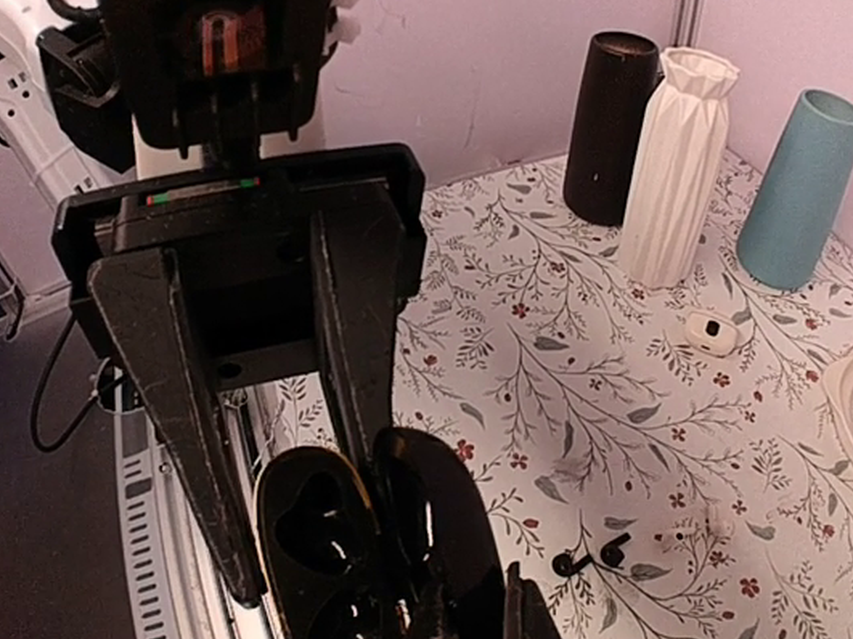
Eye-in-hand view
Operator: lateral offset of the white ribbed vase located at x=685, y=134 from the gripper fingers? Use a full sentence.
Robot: The side offset from the fingertips to the white ribbed vase located at x=685, y=134 works out to 0.178 metres right.
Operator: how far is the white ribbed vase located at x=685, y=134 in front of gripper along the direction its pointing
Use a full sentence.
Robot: The forward offset of the white ribbed vase located at x=685, y=134 from the gripper's fingertips along the gripper's pointing direction is 0.386 metres.
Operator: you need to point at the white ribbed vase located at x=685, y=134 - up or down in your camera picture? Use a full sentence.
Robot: In the wrist camera frame, the gripper points at the white ribbed vase located at x=685, y=134 by going up.
